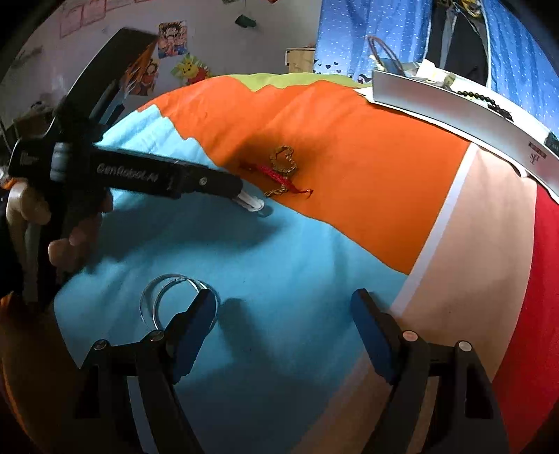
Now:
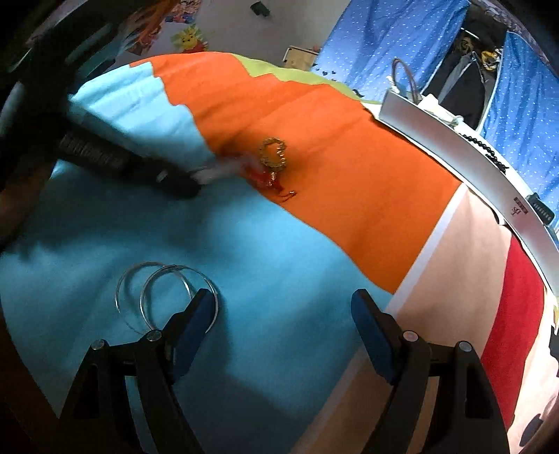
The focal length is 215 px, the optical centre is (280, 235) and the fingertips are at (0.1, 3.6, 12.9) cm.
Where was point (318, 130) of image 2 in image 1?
[320, 127]
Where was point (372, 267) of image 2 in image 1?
[383, 251]
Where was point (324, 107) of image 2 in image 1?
[322, 104]
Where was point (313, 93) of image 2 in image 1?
[310, 93]
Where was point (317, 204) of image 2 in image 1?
[328, 199]
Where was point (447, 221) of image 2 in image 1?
[458, 188]
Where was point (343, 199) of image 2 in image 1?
[352, 189]
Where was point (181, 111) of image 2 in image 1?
[193, 144]
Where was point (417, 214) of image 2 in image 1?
[425, 188]
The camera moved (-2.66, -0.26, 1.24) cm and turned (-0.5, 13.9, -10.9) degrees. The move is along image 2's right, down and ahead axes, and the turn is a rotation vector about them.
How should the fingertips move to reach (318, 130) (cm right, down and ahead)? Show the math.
In image 1: (320, 127)
Lens distortion: too large to triangulate
Estimated depth ≈ 19.8 cm
Right of the camera ≈ 3.8 cm
Down from the camera ≈ -10.8 cm
From the fingertips = (right, down, depth) - fingertips = (3.8, -10.8, 19.8) - (0.1, 3.6, 12.9) = (3.7, -14.4, 6.9) cm
Would closing now pinch that exact spot? no
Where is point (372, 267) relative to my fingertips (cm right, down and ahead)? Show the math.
In image 1: (383, 251)
Lens distortion: small
Without the rotation = (383, 251) rotated by (0.5, -13.9, 10.9) degrees = (321, 261)
Parallax in x = 321 - 372 = -51 px
Pixels from centre = 321 - 280 = 41 px
Depth = (focal length * move right - pixels from centre * move ahead) / parallax = (215 * (-2.66) - 41 * 1.24) / (-51) = (-571.9 - 50.84) / (-51) = -622.74 / (-51) = 12.2 cm
Right of the camera ≈ 5.6 cm
Down from the camera ≈ 2.0 cm
From the fingertips = (right, down, depth) - fingertips = (5.6, 2.0, 12.2) - (0.1, 3.6, 12.9) = (5.5, -1.6, -0.7) cm
Would closing now pinch that exact spot? no
